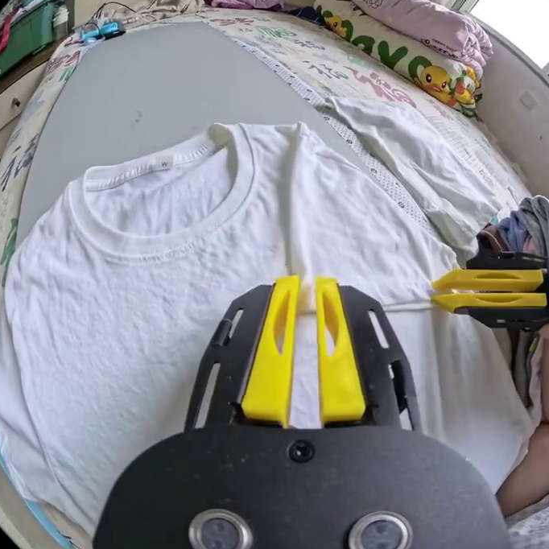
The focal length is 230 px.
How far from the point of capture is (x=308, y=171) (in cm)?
23.6

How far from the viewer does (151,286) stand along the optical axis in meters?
0.17

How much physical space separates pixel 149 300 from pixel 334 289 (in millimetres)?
139

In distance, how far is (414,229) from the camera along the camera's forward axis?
0.24m

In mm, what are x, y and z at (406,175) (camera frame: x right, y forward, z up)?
(196, 283, 151)

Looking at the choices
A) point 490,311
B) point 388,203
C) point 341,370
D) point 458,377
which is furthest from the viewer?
point 388,203

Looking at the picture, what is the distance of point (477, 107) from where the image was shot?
0.75m

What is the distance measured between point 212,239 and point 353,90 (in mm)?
495

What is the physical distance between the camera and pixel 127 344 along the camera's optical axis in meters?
0.15

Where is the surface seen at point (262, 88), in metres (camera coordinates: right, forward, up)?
(-0.033, 0.309, 0.313)

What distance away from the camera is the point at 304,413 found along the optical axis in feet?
0.49

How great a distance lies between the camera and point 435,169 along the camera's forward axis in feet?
1.00

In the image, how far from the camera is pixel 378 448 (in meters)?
0.04

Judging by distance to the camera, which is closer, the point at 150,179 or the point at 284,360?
the point at 284,360

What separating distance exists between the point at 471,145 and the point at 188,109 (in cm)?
83.4

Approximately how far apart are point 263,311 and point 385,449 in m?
0.07

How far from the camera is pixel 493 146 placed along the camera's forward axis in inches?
25.62

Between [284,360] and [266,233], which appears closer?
[284,360]

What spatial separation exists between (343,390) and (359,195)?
0.23 meters

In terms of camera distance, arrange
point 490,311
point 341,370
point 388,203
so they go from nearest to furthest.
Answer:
point 341,370
point 490,311
point 388,203

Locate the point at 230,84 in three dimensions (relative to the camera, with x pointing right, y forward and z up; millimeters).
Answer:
(-87, 302, 320)

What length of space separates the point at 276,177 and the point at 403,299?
18.0 cm

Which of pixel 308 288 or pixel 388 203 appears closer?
pixel 308 288
